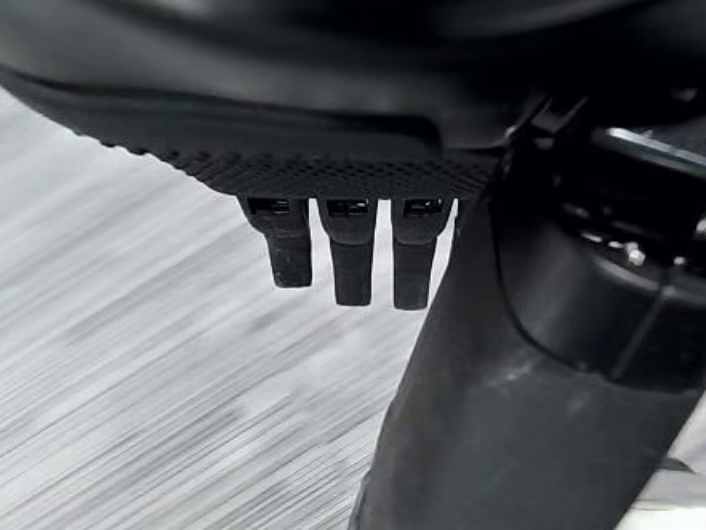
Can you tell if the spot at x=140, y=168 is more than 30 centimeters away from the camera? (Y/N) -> Y
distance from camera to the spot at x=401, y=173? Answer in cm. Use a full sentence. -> The spot at x=401, y=173 is at a depth of 7.3 centimeters.
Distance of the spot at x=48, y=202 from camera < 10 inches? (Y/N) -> N
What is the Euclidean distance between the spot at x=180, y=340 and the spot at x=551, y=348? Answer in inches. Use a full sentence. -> The distance from the spot at x=180, y=340 to the spot at x=551, y=348 is 22.2 inches.
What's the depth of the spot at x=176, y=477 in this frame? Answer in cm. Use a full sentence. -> The z-distance from the camera to the spot at x=176, y=477 is 54.5 centimeters.
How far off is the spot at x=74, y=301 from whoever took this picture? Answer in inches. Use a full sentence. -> From the viewpoint of this photo, the spot at x=74, y=301 is 23.3 inches away.
